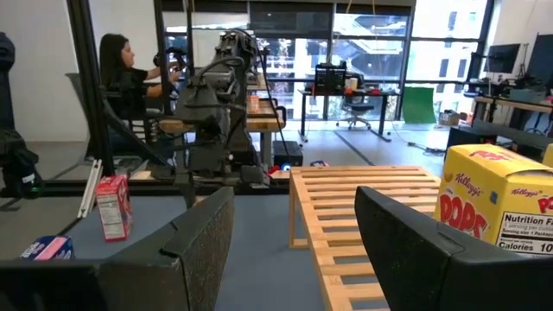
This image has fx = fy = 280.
**When you look at this picture and think about how far things are from the camera, which would you say is nearer, pixel (186, 98) or pixel (219, 236)?**
pixel (219, 236)

**What's the camera depth reading for pixel (54, 25)? Answer in cm. Round it. Don't use digits.**
three hundred fourteen centimetres

**I'm wondering how far pixel (198, 152) is from pixel (54, 25). Answer in cm. Round it. Don't use digits.**
three hundred eighty-nine centimetres

**Measured from the camera, is pixel (328, 56) farther than pixel (198, 152)? Answer yes or no.**
yes

**I'd like the distance from the camera to pixel (36, 215). Answer in cm. Round it. Don't use digits.**
sixty-eight centimetres

